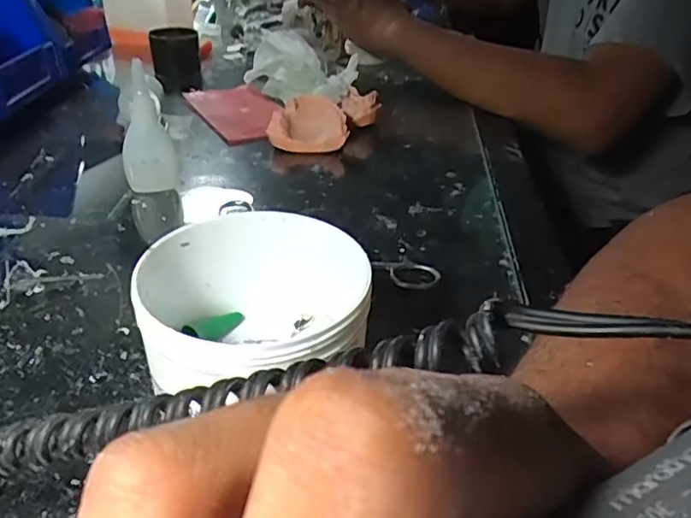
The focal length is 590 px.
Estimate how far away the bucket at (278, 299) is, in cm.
24.9
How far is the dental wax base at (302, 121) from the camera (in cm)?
50.5
